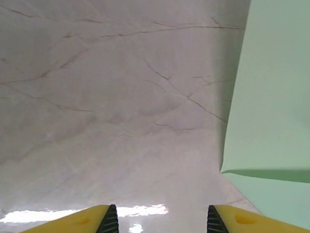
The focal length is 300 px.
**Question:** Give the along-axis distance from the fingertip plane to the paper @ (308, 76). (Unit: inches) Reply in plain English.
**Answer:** Projected onto the approach axis, the distance from the fingertips to the paper @ (308, 76) comes to 3 in.

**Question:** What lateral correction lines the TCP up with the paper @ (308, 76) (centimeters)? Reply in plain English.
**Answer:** Centering the tool tip on the paper @ (308, 76) calls for a sideways translation of 8 cm to the right.

